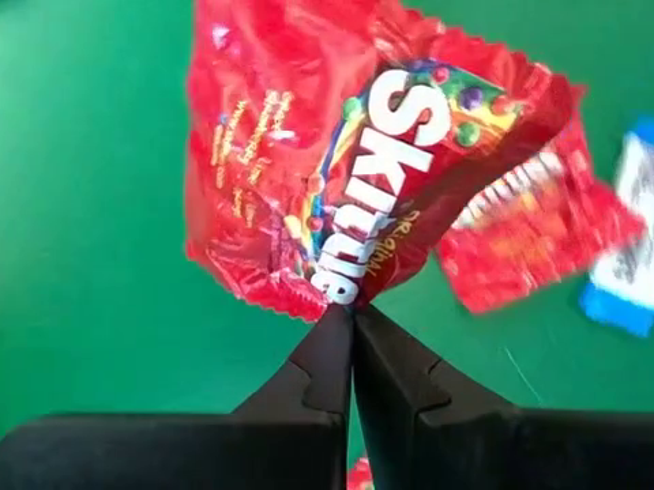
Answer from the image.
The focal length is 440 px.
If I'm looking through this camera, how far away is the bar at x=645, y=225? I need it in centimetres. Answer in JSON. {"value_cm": 19.7}
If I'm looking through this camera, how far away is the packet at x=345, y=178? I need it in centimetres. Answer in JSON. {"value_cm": 8.4}
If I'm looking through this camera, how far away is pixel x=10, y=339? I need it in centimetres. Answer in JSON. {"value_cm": 19.4}
